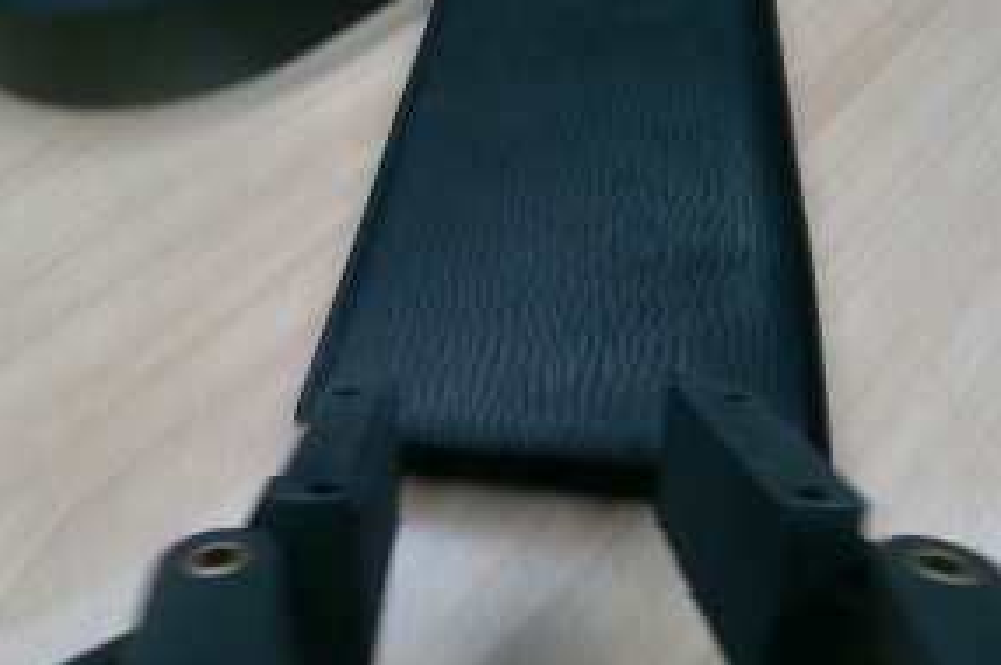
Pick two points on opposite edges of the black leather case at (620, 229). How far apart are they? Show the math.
Real span: about 10.2 cm
Edges: (362, 229), (806, 229)
Apparent span = 806 - 362 = 444 px
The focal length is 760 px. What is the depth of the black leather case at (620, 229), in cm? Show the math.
Depth = focal length * real span / apparent span = 760 * 10.2 / 444 = 17.5 cm
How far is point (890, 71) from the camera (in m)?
0.208
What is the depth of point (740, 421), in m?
0.086
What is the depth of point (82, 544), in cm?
14.7
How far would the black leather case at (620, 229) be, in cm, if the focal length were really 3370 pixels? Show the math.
Depth = focal length * real span / apparent span = 3370 * 10.2 / 444 = 77.4 cm
